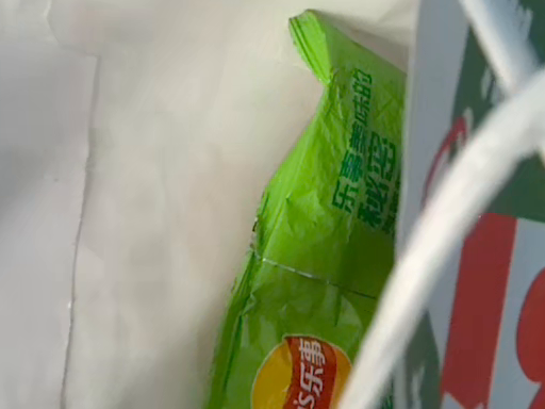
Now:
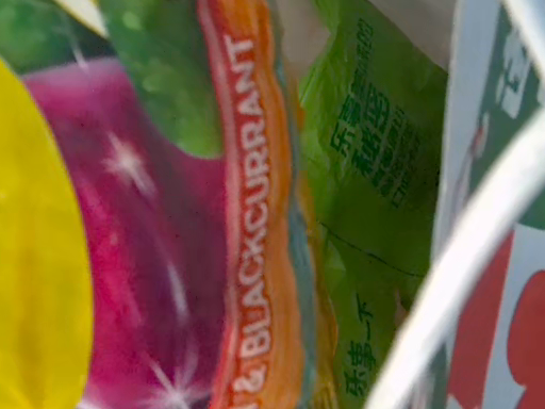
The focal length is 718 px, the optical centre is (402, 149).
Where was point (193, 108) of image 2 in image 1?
moved
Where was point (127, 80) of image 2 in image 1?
moved
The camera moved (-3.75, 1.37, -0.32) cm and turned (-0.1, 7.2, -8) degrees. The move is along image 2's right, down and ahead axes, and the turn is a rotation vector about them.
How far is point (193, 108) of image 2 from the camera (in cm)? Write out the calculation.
Match in image 1: it moved, so can't triangulate
Depth by eye ≈ 8.9 cm
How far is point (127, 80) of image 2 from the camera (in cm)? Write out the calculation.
Match in image 1: it moved, so can't triangulate
Depth by eye ≈ 8.3 cm
